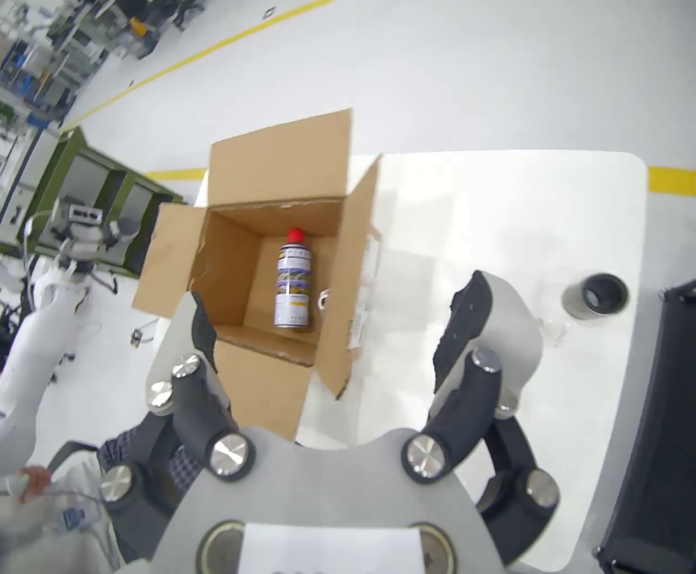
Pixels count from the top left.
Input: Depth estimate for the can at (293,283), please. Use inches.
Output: 19 in
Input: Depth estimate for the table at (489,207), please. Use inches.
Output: 17 in
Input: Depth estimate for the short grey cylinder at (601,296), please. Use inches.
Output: 11 in
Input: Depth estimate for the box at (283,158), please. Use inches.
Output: 16 in
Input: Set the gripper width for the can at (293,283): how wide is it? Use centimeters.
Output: 6 cm
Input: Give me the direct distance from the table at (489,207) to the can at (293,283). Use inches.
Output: 14 in
